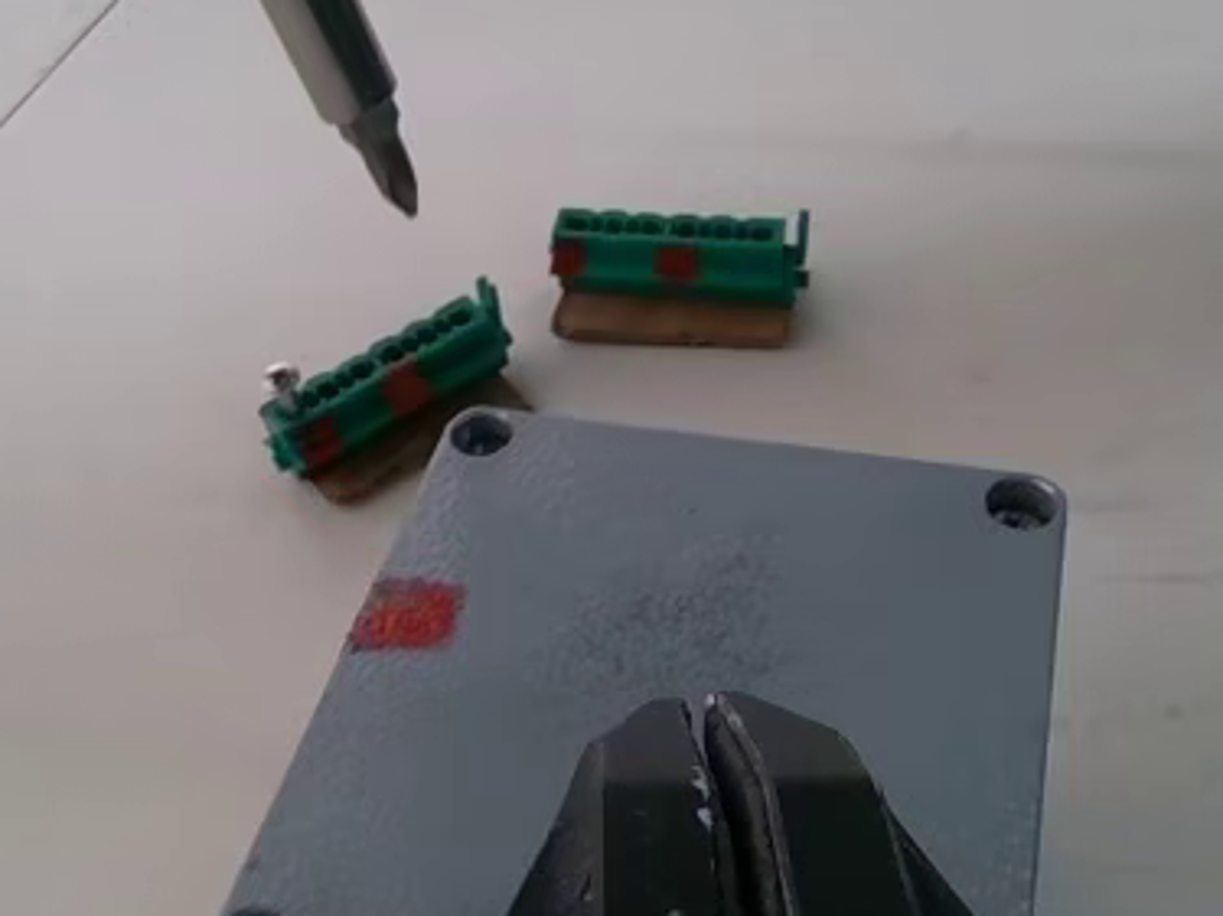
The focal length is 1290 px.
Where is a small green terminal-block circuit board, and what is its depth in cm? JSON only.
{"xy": [317, 425], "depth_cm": 20.5}
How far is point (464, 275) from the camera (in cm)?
24.7
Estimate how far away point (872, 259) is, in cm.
23.7
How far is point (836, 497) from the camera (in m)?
0.134
